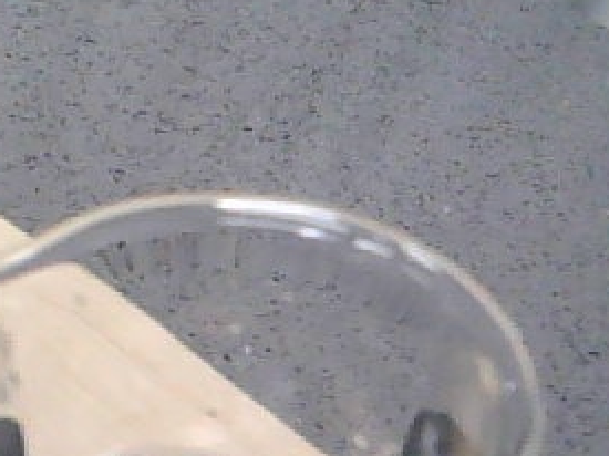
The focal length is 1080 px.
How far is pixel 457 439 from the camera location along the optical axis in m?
0.108

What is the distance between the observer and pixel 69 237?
0.108 metres

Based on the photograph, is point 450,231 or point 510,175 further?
point 510,175

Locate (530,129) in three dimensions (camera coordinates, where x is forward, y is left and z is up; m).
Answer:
(0.502, -0.102, 0.045)

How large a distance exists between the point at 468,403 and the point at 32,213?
0.292 m

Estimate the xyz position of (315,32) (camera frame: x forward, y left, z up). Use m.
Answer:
(0.501, -0.005, 0.091)

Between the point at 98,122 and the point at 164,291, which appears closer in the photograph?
the point at 164,291

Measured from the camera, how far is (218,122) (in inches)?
17.36

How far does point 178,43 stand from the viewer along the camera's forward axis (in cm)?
46.5

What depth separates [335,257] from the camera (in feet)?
0.366

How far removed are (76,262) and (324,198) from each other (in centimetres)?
32.5

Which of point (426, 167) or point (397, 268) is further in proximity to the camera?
point (426, 167)

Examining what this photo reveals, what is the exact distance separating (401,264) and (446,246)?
1.076 feet

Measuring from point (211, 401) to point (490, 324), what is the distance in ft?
0.100

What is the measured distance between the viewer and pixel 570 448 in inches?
15.30

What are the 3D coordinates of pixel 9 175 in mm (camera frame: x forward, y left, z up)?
(387, 107, 19)

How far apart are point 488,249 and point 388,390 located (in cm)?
33.4

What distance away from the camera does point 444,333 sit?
0.367 feet

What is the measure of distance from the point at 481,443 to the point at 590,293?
0.349 metres

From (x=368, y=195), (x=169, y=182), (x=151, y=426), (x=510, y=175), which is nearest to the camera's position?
(x=151, y=426)

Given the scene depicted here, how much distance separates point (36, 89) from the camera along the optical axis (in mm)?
420

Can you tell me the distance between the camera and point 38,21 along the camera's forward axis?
446mm

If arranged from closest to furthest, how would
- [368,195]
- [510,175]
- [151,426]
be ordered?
[151,426] < [368,195] < [510,175]
